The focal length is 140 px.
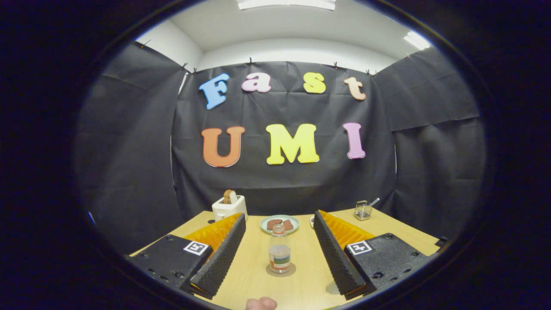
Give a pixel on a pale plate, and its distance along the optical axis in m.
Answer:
[263, 224], 0.664 m

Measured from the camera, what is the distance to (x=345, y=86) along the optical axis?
1044 millimetres

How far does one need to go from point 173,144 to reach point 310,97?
3.750 ft

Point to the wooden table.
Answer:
(254,275)

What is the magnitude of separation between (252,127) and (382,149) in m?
1.087

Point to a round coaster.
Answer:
[291,272]

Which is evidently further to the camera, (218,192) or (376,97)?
(376,97)

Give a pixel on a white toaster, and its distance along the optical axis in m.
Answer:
(230, 207), 0.570 m

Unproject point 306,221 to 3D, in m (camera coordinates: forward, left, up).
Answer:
(0.681, -0.144, -0.377)

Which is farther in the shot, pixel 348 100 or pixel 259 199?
pixel 348 100

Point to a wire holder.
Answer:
[363,210]

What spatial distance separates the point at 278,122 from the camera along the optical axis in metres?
0.966

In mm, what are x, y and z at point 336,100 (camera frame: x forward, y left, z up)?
(1021, -485, 580)

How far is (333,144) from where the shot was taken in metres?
0.953

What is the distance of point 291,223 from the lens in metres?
0.668

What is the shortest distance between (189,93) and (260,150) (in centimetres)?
90.0

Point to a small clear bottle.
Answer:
(280, 252)

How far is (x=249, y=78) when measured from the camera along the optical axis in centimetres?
100.6

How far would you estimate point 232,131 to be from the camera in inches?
36.51

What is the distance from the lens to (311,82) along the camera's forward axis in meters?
1.039

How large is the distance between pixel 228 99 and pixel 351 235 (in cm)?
117.5

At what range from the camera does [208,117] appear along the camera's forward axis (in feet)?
3.069

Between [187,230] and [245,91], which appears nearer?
[187,230]
